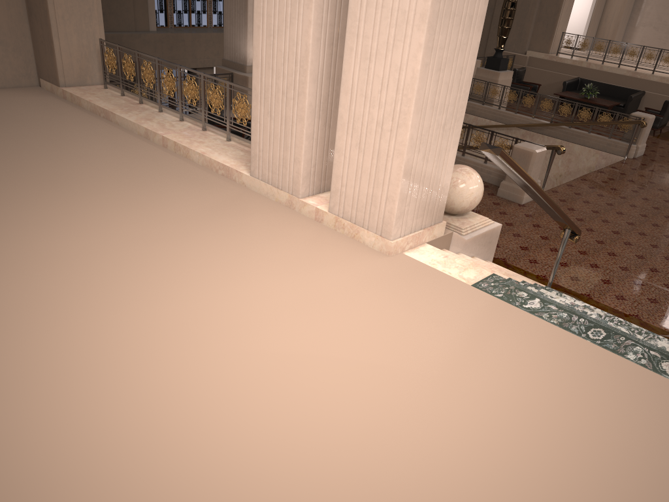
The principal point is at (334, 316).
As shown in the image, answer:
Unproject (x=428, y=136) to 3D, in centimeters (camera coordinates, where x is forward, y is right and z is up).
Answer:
(425, 70, 134)

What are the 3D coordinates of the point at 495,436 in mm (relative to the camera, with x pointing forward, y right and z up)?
(2899, 811, -603)

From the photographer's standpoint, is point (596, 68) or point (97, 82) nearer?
point (97, 82)

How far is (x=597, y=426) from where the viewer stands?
9.99ft

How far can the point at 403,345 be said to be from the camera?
3512mm

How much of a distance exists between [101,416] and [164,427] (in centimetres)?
31

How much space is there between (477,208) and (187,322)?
6.04 meters

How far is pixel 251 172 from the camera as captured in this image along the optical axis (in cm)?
543

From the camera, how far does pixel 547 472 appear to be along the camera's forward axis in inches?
107

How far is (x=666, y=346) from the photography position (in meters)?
4.32

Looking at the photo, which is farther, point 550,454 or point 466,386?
point 466,386

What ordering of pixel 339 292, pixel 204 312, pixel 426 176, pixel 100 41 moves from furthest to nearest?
pixel 100 41, pixel 426 176, pixel 339 292, pixel 204 312

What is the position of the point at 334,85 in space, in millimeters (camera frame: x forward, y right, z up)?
(4790, -3, 1928)

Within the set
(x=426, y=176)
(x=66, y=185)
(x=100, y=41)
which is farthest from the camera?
(x=100, y=41)

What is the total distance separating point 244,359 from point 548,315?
7.05ft

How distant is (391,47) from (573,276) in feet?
13.2

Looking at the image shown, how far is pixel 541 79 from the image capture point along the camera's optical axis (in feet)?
55.7

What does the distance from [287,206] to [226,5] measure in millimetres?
7031

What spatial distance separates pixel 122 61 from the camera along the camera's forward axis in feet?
24.0

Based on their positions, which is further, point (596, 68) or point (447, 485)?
point (596, 68)

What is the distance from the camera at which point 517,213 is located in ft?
27.7

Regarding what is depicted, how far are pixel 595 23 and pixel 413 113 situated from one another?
19.9 metres

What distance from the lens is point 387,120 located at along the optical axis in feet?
13.6
